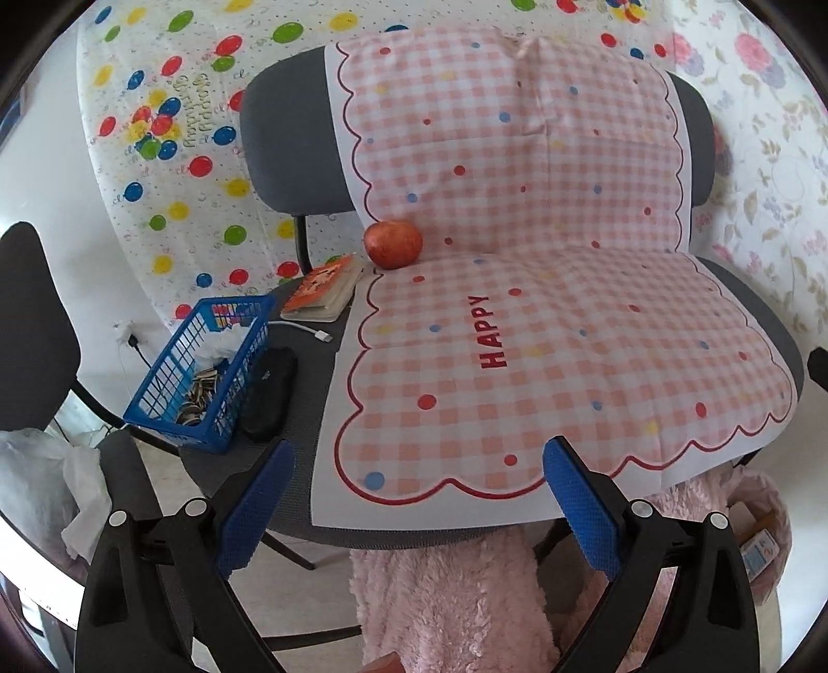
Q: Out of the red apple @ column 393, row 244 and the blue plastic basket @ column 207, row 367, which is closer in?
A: the blue plastic basket
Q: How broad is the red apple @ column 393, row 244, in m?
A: roughly 0.081m
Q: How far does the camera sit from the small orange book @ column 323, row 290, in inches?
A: roughly 14.1in
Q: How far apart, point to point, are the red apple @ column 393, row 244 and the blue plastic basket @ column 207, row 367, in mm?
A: roughly 274mm
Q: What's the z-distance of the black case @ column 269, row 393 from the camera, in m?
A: roughly 0.257m
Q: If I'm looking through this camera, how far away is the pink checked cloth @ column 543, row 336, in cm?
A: roughly 28.3cm
